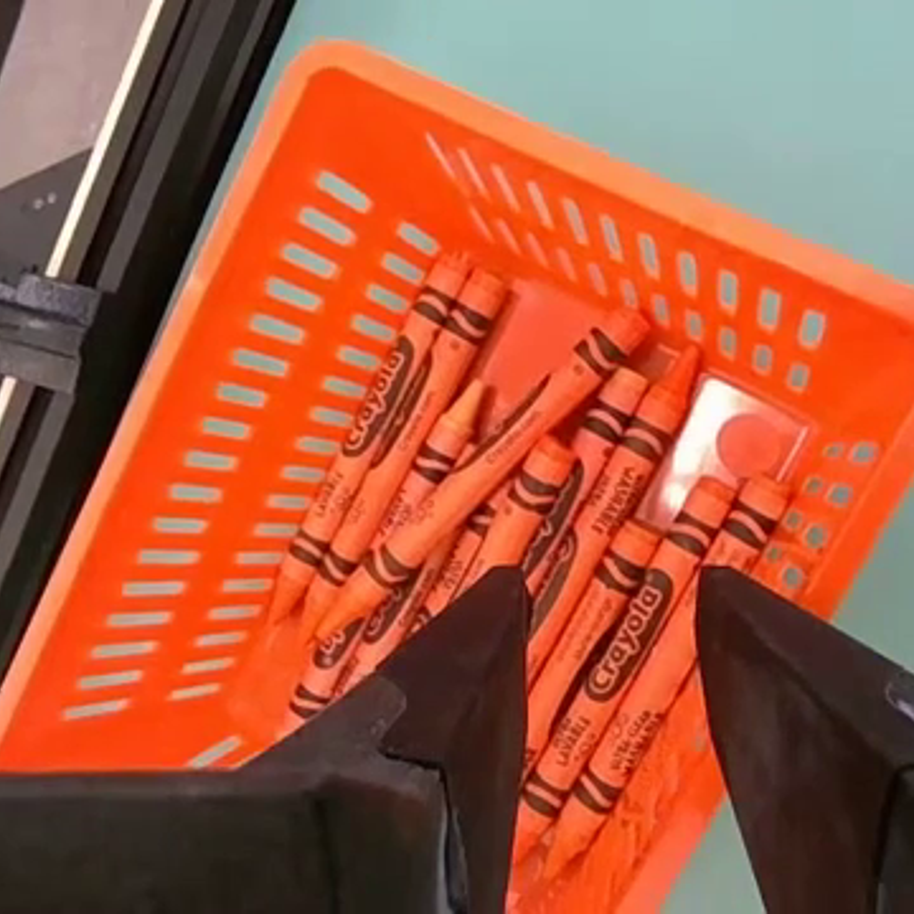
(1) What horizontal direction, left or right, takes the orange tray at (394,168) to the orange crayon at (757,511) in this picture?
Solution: right
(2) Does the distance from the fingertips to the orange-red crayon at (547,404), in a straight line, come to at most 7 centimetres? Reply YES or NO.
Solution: YES
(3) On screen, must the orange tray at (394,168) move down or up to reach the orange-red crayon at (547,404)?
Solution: down
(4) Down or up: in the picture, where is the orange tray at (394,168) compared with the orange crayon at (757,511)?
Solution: up
